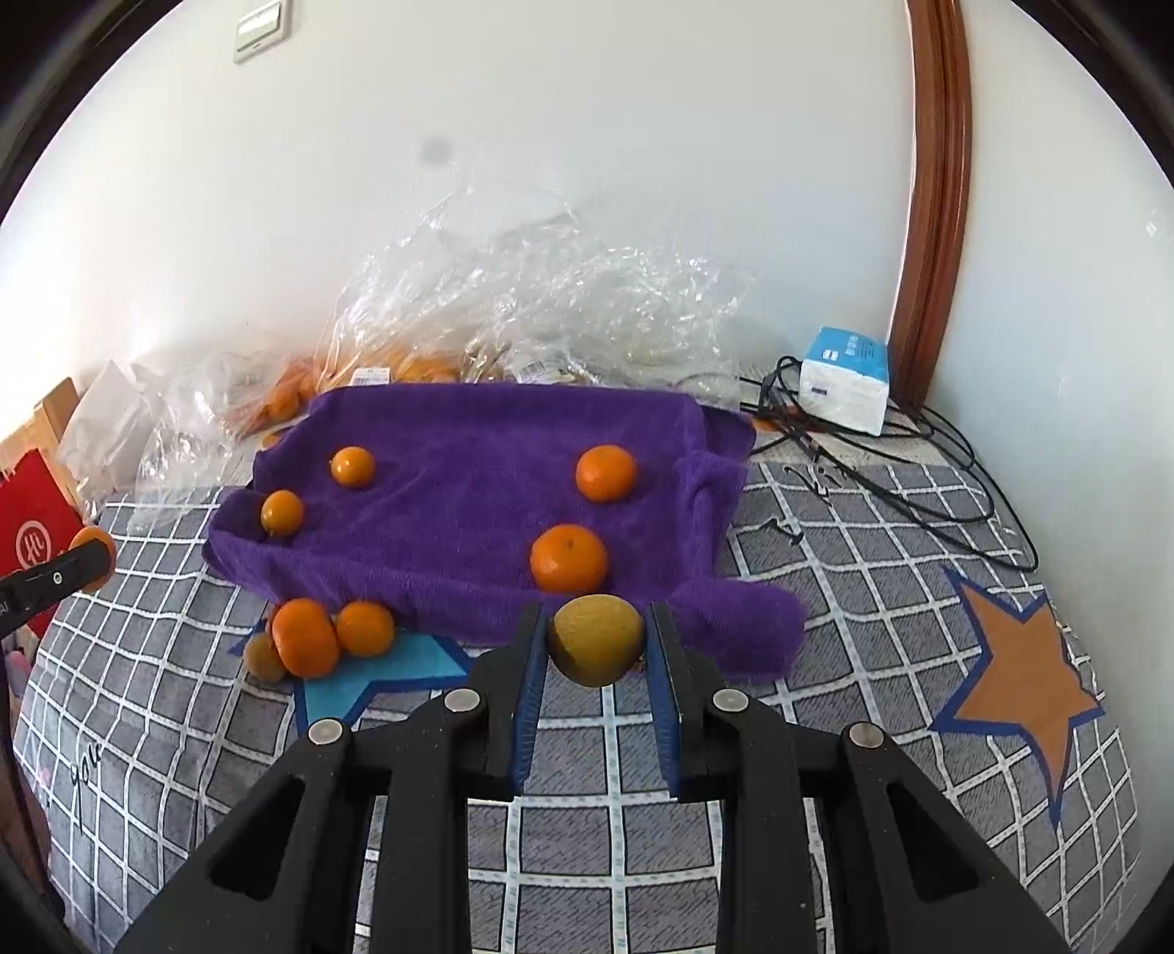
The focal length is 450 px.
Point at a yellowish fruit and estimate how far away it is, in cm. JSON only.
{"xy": [596, 634], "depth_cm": 10.5}
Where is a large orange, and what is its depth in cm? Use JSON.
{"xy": [303, 630], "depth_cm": 18.5}
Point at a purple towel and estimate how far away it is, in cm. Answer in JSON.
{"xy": [475, 472], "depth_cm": 32.5}
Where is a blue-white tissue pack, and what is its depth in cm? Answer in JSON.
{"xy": [845, 365], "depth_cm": 35.8}
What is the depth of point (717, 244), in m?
0.427
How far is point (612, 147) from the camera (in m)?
0.360
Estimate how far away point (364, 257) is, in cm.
41.4
